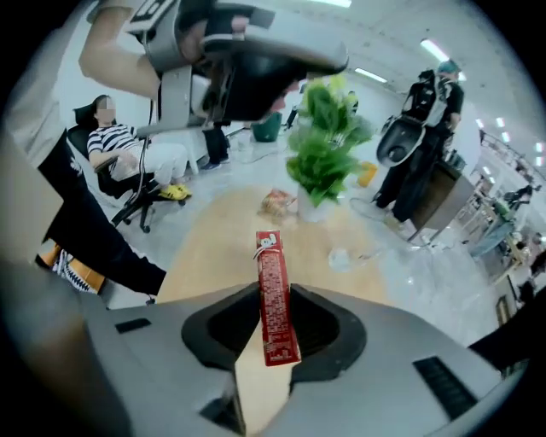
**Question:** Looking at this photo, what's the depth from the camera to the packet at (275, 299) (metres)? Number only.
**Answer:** 0.097

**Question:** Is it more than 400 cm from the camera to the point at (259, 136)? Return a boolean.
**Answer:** false

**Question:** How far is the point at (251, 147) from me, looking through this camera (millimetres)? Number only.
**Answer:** 2299

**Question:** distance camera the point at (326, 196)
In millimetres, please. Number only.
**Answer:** 248

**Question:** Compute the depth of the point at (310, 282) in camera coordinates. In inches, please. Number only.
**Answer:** 9.5

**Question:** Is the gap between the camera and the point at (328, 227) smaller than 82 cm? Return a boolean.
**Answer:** true

